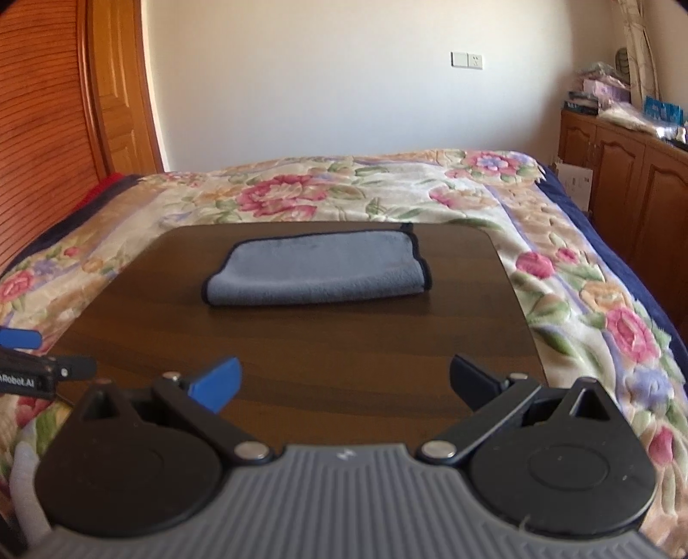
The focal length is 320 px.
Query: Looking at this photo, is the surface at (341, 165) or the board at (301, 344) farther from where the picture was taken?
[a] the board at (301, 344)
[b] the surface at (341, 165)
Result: [b] the surface at (341, 165)
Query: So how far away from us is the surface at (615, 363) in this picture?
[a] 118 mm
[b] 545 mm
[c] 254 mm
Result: [c] 254 mm
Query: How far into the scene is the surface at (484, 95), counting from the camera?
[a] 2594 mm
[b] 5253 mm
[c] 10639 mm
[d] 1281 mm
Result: [d] 1281 mm
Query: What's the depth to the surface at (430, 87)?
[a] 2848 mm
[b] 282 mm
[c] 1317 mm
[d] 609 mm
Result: [c] 1317 mm
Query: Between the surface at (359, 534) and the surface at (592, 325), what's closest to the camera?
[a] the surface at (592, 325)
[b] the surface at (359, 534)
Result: [b] the surface at (359, 534)
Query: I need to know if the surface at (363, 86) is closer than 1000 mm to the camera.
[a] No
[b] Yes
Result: [a] No
